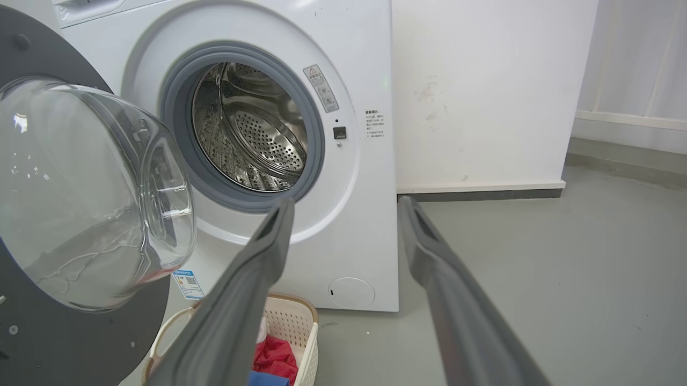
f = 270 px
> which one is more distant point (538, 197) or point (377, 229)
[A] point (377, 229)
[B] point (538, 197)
[B] point (538, 197)
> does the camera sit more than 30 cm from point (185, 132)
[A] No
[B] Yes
[B] Yes
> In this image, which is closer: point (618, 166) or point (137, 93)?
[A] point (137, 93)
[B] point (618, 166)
[A] point (137, 93)
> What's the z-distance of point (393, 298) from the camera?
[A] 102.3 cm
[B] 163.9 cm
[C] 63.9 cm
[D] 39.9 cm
[C] 63.9 cm
